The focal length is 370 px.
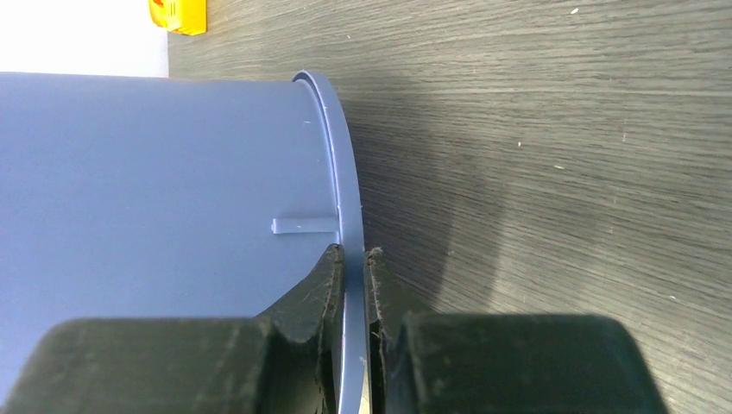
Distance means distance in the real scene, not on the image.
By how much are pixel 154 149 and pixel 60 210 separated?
0.035m

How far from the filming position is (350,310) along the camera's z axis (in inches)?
5.64

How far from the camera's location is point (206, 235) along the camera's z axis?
13.2 cm

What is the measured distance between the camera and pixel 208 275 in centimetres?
13.0

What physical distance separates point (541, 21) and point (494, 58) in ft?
0.084

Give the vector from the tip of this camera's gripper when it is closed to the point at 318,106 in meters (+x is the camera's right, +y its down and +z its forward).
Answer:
(-0.017, -0.067, 0.023)

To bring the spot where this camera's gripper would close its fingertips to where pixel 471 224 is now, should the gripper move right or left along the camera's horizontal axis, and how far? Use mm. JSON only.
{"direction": "right", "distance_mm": 62}

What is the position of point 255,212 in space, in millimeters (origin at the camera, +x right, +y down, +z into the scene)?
(-40, 0, 140)

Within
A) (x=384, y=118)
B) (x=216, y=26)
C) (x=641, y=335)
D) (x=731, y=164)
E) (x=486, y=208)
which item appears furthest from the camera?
(x=216, y=26)

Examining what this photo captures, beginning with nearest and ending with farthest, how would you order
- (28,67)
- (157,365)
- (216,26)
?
1. (157,365)
2. (216,26)
3. (28,67)

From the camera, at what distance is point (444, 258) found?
218 millimetres

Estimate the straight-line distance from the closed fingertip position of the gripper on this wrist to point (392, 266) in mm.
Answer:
108

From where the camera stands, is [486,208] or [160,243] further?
[486,208]

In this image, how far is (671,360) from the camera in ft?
0.455

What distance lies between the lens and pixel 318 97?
0.171 m

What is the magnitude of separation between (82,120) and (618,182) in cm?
20.3

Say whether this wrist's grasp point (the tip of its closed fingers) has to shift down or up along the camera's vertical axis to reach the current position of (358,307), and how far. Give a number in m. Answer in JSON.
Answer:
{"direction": "down", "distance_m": 0.019}

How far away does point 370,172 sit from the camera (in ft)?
0.857

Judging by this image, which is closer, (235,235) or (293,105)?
(235,235)

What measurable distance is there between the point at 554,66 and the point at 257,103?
0.425 ft

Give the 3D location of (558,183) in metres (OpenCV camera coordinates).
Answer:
(0.087, -0.013, 0.164)

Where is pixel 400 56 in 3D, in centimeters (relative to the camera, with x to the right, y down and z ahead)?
(2.4, -9.5, 22.8)

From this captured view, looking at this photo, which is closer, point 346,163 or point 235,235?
point 235,235

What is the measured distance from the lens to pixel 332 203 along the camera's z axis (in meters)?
0.152

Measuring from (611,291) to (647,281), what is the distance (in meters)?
0.014

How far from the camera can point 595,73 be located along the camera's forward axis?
0.149 m

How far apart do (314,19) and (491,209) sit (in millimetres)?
211
